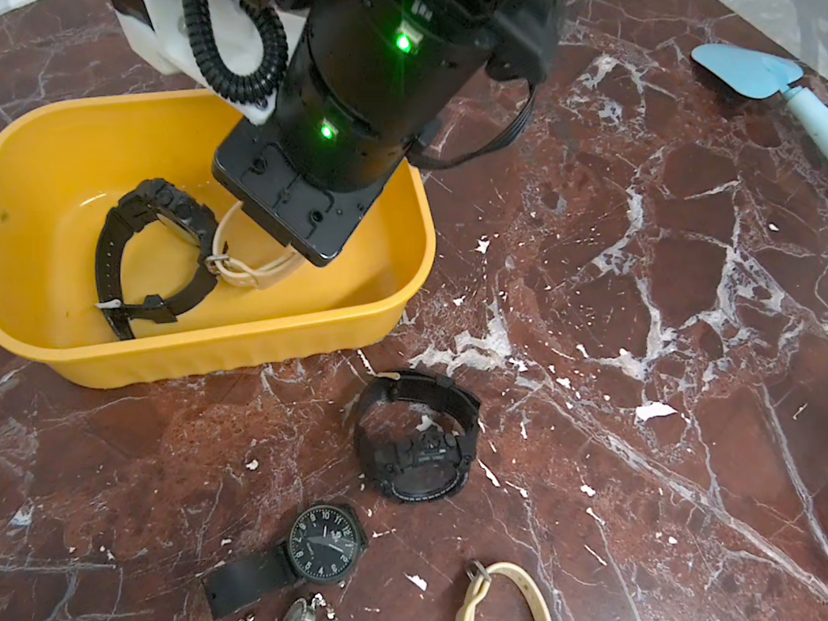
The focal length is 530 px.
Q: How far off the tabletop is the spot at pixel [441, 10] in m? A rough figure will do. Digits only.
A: 0.22
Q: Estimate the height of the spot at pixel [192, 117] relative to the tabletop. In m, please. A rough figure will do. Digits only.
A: 0.05
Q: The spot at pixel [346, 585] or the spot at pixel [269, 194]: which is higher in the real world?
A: spot at pixel [269, 194]
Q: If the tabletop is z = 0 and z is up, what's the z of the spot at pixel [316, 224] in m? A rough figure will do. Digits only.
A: 0.12
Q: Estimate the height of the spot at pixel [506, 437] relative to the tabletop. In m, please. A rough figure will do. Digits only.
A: 0.00
